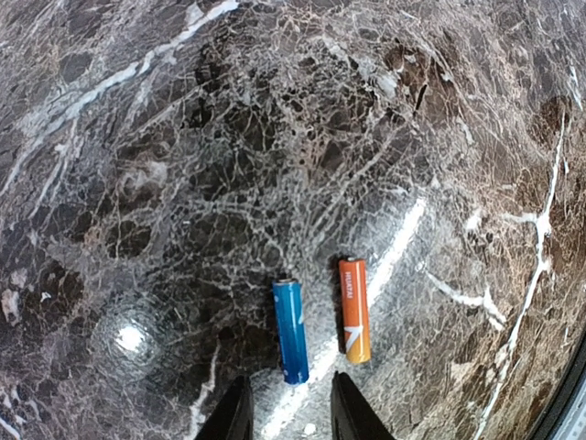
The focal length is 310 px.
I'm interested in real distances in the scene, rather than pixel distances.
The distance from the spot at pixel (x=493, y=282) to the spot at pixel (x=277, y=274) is 4.6 inches.
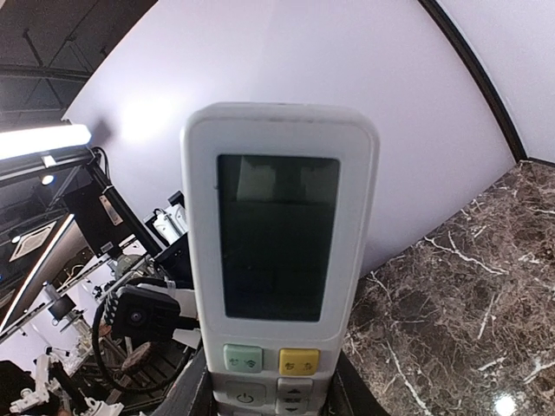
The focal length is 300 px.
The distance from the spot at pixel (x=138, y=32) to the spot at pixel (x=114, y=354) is 133.9 inches.
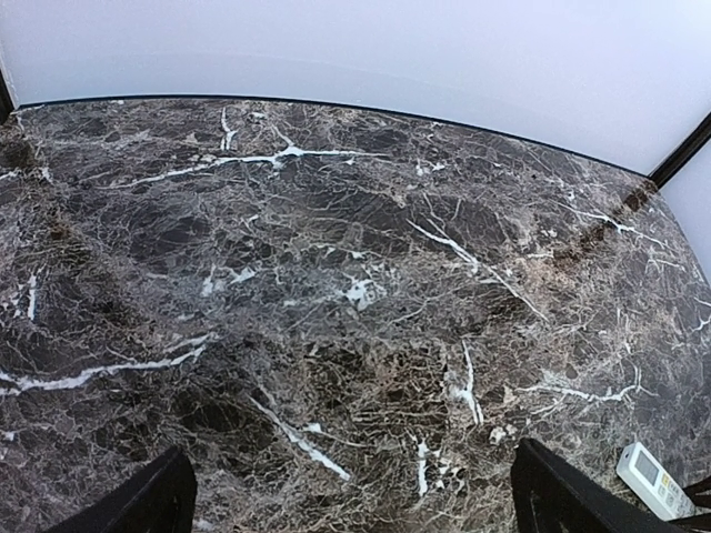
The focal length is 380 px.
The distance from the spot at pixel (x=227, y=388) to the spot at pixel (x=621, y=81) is 26.5 inches.
